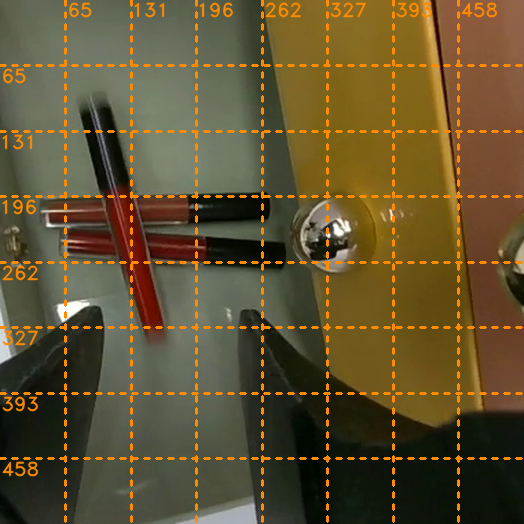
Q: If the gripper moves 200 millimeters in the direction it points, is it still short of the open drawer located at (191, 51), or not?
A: No
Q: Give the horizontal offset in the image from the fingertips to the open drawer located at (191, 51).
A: Right 6 millimeters
